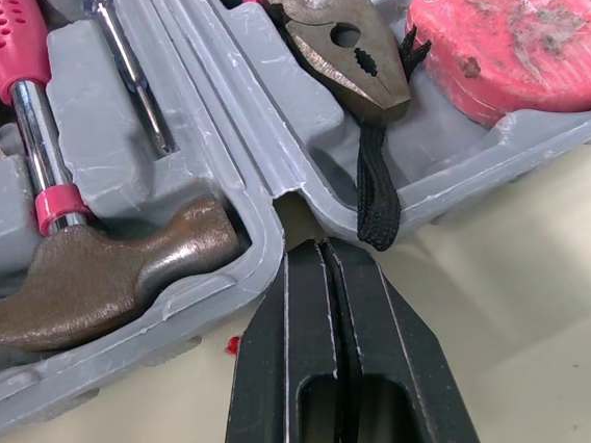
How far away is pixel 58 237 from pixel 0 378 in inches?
1.23

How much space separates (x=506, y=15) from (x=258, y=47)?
0.212ft

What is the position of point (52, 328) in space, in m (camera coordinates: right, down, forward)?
(-0.051, 0.022, 0.083)

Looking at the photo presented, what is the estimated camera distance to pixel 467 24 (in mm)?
107

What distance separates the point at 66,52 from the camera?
0.116 metres

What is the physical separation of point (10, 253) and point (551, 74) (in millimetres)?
137

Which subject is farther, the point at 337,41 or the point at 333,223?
the point at 337,41

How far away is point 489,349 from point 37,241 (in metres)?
0.111

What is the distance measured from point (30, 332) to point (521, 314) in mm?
109

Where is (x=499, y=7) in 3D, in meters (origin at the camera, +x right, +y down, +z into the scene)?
(0.053, -0.055, 0.107)

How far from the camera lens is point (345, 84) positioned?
105 mm

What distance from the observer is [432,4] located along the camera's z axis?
0.367 ft

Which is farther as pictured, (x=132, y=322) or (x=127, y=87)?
(x=127, y=87)

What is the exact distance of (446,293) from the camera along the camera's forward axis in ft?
0.324

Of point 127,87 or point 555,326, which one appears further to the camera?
point 127,87

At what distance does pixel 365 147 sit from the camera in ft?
0.326

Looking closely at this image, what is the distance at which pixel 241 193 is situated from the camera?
9.4 centimetres

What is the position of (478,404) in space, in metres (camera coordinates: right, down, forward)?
(0.040, 0.040, 0.090)

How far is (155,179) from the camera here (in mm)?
104

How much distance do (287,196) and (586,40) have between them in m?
0.082

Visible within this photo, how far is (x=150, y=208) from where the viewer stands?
0.333 feet
